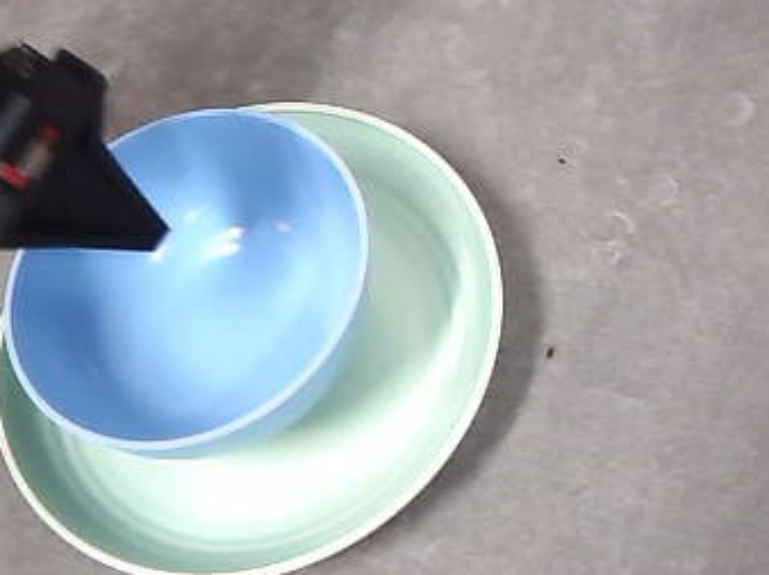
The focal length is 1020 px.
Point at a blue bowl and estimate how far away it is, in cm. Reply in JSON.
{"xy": [189, 348], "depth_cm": 40.7}
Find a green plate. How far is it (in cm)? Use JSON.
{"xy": [255, 512], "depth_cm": 37.2}
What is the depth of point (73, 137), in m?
0.316
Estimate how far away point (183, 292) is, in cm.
41.8
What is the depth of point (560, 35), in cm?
42.1
